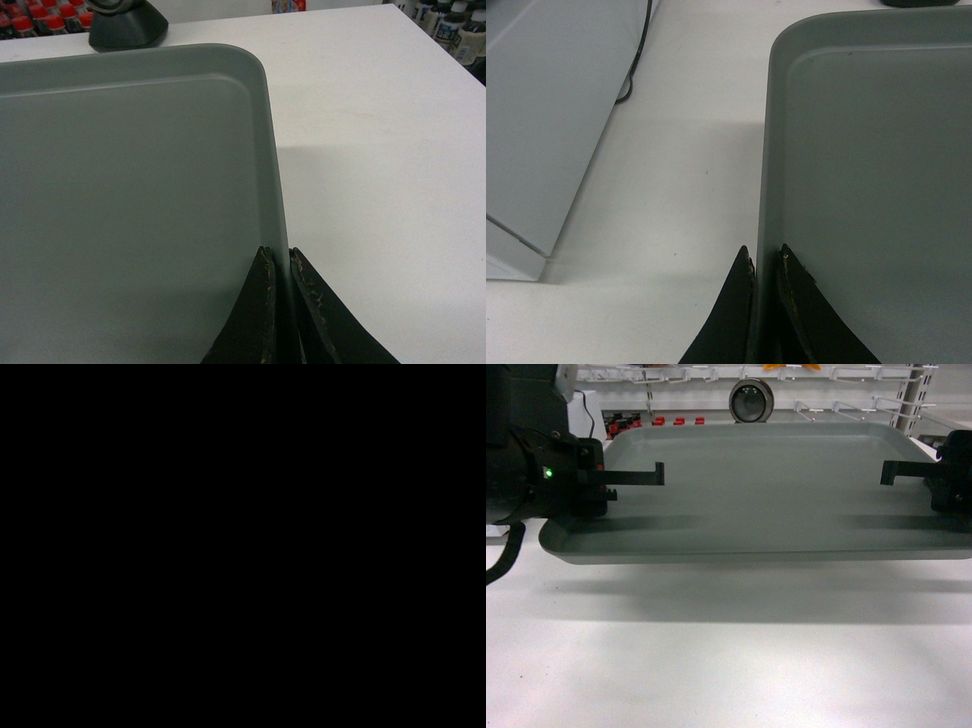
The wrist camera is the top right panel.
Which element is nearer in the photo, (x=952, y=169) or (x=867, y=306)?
(x=867, y=306)

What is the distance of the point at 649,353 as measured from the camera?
0.533 feet

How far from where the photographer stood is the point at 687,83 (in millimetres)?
307

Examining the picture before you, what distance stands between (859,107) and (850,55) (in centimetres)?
3.8

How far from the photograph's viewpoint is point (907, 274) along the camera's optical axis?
10.1 cm

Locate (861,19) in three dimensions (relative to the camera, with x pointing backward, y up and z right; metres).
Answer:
(-0.147, 0.082, 0.062)

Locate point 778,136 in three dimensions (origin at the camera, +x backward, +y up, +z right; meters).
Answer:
(-0.128, 0.021, 0.018)

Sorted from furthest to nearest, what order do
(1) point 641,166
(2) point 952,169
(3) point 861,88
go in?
(1) point 641,166 → (3) point 861,88 → (2) point 952,169

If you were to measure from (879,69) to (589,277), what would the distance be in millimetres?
205

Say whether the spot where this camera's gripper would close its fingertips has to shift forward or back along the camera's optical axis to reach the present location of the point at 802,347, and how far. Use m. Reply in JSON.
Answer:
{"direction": "back", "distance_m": 0.034}

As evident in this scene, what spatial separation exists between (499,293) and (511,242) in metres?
0.043

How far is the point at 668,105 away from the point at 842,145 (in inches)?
7.86

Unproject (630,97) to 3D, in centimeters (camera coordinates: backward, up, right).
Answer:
(-30.0, 8.9, -10.1)

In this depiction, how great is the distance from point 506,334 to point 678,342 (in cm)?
10.0

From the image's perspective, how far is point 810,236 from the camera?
0.111 meters

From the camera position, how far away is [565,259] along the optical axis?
0.651 feet

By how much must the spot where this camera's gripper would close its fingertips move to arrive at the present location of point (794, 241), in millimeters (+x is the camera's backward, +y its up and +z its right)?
(-10, 3, 13)

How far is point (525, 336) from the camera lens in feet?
0.563

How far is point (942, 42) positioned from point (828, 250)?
0.132 m

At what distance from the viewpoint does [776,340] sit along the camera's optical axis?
0.280ft

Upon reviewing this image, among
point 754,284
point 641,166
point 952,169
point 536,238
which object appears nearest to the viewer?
point 754,284

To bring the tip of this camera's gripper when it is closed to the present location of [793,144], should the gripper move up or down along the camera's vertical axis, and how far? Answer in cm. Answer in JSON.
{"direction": "up", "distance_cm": 4.2}

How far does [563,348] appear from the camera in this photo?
0.167m

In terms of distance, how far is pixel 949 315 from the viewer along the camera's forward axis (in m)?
0.092

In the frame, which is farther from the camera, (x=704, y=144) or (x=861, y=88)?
(x=704, y=144)

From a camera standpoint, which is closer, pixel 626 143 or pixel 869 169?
pixel 869 169

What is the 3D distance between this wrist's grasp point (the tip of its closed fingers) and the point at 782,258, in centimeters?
1.5
